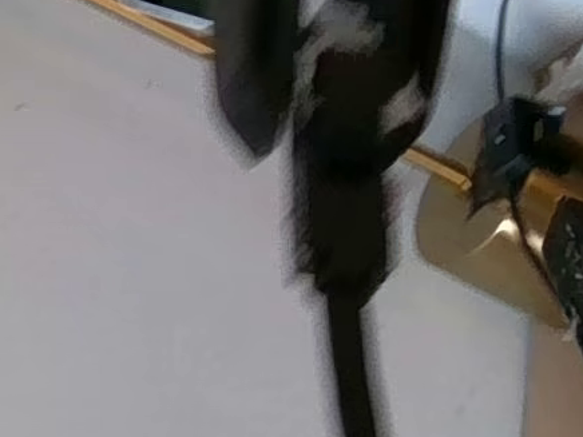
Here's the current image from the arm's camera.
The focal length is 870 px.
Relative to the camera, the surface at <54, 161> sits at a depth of 52 cm.
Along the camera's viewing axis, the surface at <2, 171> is 50 cm out.
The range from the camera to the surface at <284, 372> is 53 cm.
